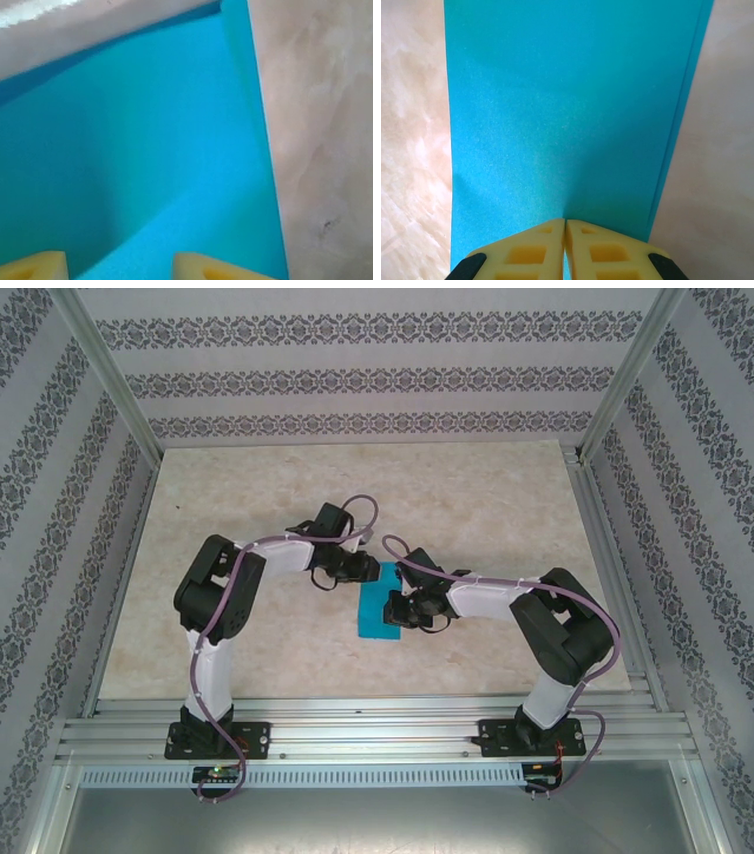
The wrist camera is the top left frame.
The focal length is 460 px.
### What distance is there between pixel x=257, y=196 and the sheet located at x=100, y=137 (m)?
Approximately 0.059 m

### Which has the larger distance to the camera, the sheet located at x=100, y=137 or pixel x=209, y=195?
Pixel x=209, y=195

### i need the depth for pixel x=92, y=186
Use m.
Approximately 0.096 m

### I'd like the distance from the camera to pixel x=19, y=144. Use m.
Approximately 0.082 m

